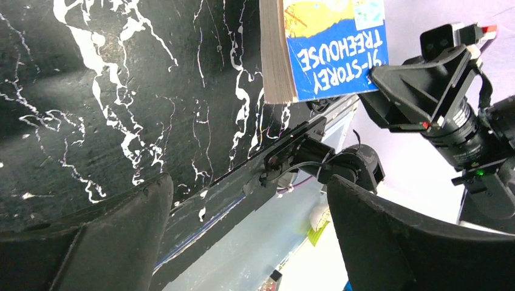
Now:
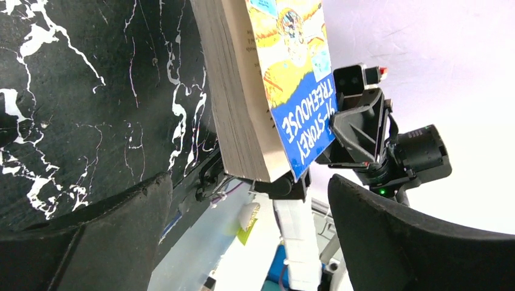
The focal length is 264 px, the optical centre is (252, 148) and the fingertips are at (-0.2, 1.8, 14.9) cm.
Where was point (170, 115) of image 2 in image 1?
[234, 98]
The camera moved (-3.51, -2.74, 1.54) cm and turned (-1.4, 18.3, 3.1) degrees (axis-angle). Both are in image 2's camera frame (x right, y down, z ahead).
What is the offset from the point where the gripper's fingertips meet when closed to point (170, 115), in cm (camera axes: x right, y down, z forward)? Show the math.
Same point in image 1: (234, 98)
Lens distortion: small
Corrected for the turn = (234, 98) rotated by (1.4, -18.3, -3.1) degrees = (141, 91)
Disparity in x = 141 - 170 = -29 px
Pixels from centre = 141 - 252 = -111 px
Depth = (focal length * move right - pixels from centre * move ahead) / disparity = (264 * (-3.51) - (-111) * 1.54) / (-29) = (-926.64 - (-170.94)) / (-29) = -755.7 / (-29) = 26.1 cm
Right of the camera = (x - centre x) * depth / focal length = (170 - 252) * 26.1 / 264 = -8.1 cm
Down from the camera = (y - centre y) * depth / focal length = (115 - 148) * 26.1 / 264 = -3.3 cm
Offset = (right, down, depth) - fingertips = (-8.1, -3.3, 26.1) - (-0.2, 1.8, 14.9) = (-7.9, -5.1, 11.2) cm
Between the fingers? no
